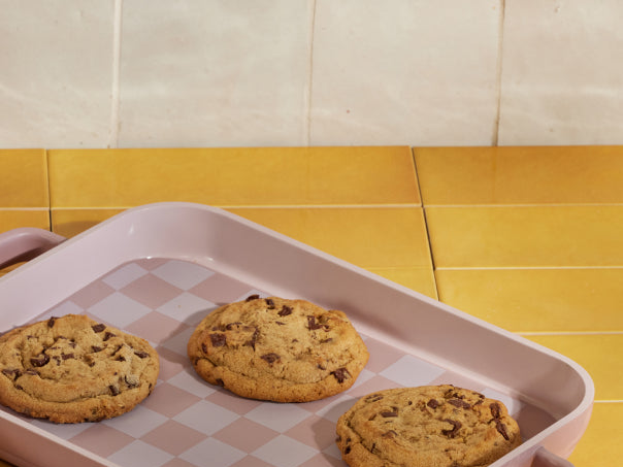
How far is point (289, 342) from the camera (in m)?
1.700
